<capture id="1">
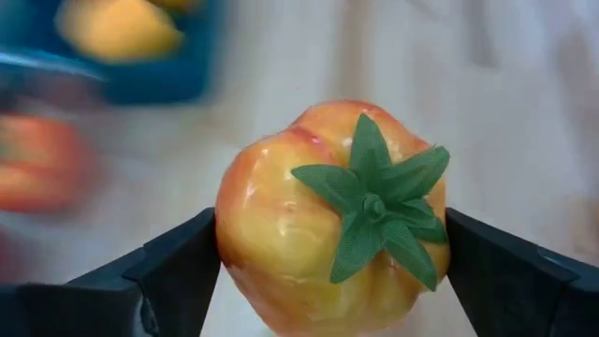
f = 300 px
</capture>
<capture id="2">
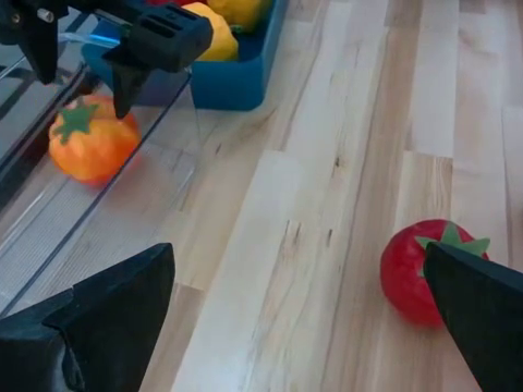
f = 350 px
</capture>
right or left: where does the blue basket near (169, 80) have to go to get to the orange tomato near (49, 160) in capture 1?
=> left
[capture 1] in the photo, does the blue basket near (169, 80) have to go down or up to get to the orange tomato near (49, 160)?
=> down
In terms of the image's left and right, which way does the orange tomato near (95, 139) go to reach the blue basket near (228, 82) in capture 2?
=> right
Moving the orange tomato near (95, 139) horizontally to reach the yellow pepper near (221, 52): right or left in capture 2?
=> right
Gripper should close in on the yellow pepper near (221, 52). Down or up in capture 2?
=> up
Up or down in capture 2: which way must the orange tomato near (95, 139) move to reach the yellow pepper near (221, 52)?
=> up
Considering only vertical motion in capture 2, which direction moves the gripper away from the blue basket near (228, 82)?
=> down
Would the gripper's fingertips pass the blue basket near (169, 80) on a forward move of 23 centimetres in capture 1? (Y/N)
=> Y
